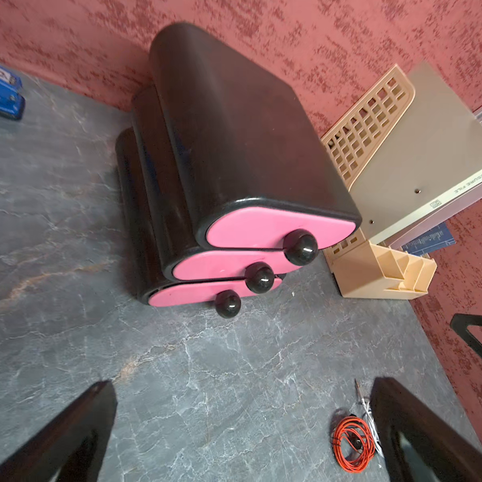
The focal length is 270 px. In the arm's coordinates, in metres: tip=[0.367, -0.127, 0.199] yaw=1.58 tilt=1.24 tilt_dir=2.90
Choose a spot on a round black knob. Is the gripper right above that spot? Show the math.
Round black knob: at (299, 245)
Spot straight below the gripper: (101, 439)
Error right in the image ≈ 0.082 m
Error up in the image ≈ 0.119 m
Image right, in the arm's axes = (cos(yaw), sin(yaw)) = (cos(1.58), sin(1.58)) = (-0.009, 1.000)
Image up, in the arm's axes = (-sin(yaw), cos(yaw)) = (-1.000, -0.009)
Move = error right × image right + error up × image up = 0.082 × (-0.009, 1.000) + 0.119 × (-1.000, -0.009) = (-0.120, 0.081) m
Target = tip + move = (0.367, -0.127) + (-0.120, 0.081) = (0.247, -0.046) m
Length of the move = √((-0.120)² + 0.081²) = 0.145 m
Lined up (within 0.02 m)? 0.145 ≥ 0.02, so no
